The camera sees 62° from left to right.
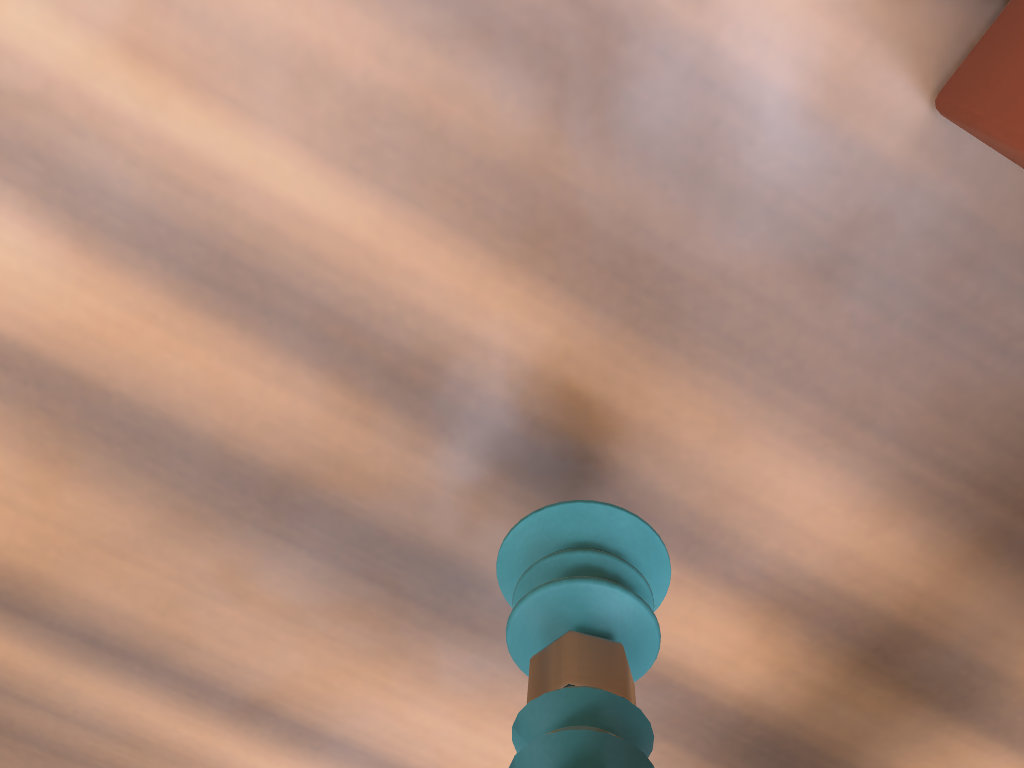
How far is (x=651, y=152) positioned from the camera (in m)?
0.117

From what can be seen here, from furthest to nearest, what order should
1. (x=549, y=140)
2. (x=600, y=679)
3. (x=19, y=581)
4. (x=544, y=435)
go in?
(x=19, y=581) > (x=544, y=435) > (x=549, y=140) > (x=600, y=679)

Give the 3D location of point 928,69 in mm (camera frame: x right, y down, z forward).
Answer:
(54, -41, 110)

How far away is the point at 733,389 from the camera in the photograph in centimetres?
13.3

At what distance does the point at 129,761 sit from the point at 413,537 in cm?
9.3

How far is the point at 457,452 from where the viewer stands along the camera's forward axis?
0.142 meters

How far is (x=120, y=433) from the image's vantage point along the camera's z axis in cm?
14.6

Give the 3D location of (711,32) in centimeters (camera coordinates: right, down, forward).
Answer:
(2.6, -4.5, 11.0)

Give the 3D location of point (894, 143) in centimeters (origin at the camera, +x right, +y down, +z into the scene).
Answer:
(5.2, -3.2, 11.4)

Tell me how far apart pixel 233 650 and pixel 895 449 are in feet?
0.421

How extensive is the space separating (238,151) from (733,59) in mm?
70

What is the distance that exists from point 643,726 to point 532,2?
89 mm

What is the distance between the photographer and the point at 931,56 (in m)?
0.109

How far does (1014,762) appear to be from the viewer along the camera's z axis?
16.6 centimetres

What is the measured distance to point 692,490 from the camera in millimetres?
142

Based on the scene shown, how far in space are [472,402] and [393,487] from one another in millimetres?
22

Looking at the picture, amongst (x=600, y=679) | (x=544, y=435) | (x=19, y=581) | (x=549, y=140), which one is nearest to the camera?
(x=600, y=679)

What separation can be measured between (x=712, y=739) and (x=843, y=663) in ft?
0.102

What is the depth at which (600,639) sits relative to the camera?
0.102 meters

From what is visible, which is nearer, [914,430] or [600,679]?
[600,679]

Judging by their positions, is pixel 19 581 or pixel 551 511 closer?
pixel 551 511

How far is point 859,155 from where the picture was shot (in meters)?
0.115
